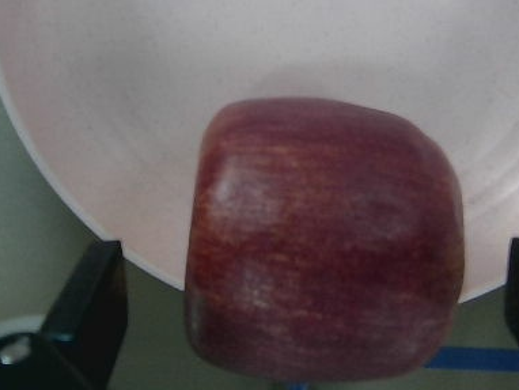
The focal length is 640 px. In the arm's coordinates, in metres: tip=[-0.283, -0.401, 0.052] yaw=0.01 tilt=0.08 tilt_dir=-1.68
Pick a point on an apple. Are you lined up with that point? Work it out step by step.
Apple: pixel (328, 250)
Where the gripper would land: (313, 259)
Error right in the picture ≈ 0.002 m
Error up in the picture ≈ 0.013 m
Picture right, in the arm's axes = (cos(yaw), sin(yaw)) = (cos(0.01), sin(0.01)) = (1.000, 0.010)
Picture up, in the arm's axes = (-sin(yaw), cos(yaw)) = (-0.010, 1.000)
Move = error right × picture right + error up × picture up = 0.002 × (1.000, 0.010) + 0.013 × (-0.010, 1.000) = (0.002, 0.013) m
New position = tip + move = (-0.283, -0.401) + (0.002, 0.013) = (-0.281, -0.388) m
Distance to move = √(0.002² + 0.013²) = 0.013 m
Lined up (within 0.02 m)? 0.013 < 0.02, so yes
